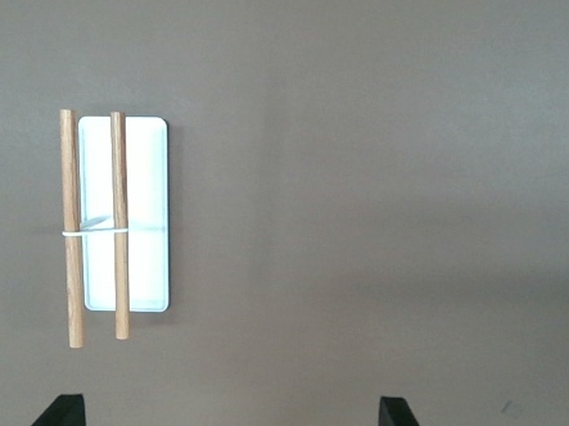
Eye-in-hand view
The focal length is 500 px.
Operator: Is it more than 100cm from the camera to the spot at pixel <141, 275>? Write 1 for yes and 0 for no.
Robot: 0
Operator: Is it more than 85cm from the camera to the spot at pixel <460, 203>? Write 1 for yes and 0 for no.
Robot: 0
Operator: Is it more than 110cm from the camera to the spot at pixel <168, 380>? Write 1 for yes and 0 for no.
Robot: 0
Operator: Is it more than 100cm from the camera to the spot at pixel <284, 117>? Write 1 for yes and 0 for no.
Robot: 0
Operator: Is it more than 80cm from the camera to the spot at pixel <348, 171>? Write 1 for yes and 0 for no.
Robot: 0
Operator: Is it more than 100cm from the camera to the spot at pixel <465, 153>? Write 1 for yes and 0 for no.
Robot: 0
